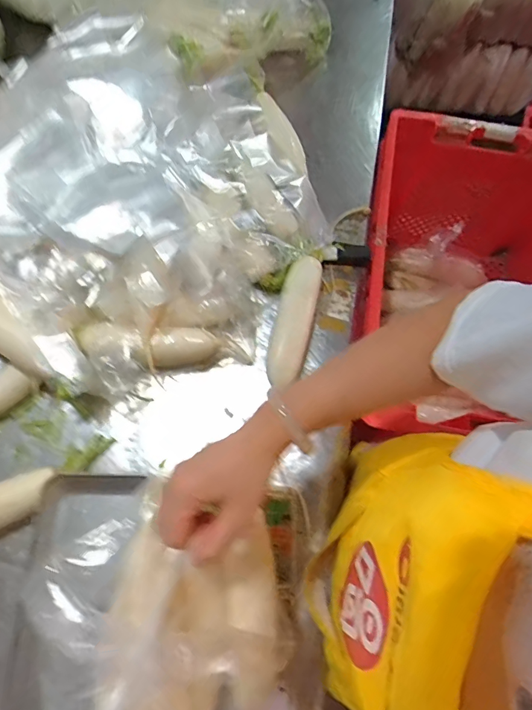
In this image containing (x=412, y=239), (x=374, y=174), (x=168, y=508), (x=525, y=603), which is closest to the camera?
(x=525, y=603)

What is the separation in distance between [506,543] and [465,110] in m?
2.459

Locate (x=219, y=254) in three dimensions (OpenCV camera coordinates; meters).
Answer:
(-0.072, -0.155, 0.664)

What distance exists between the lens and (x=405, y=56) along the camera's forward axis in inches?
69.06

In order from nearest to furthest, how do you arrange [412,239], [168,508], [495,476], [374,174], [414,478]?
[495,476] → [168,508] → [414,478] → [374,174] → [412,239]

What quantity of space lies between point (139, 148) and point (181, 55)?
0.595 ft

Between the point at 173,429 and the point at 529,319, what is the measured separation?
0.516 metres

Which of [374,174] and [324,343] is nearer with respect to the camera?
[324,343]

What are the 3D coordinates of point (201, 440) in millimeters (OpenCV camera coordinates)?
(-100, 131, 661)

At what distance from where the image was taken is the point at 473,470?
0.271m

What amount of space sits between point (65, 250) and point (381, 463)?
528 mm

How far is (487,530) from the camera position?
0.734 ft

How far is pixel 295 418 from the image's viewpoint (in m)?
0.369

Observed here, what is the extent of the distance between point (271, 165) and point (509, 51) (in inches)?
73.18

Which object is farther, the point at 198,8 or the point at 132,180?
the point at 198,8

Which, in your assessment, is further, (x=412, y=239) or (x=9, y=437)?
(x=412, y=239)

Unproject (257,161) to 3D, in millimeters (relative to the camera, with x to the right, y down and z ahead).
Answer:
(-15, -330, 735)

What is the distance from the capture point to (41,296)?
0.606 m

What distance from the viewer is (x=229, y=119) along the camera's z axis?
0.726 metres

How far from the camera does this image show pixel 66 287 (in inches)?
24.92

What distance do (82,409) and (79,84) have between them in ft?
1.595

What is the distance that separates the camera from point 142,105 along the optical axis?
0.677 m

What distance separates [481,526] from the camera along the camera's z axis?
9.01 inches
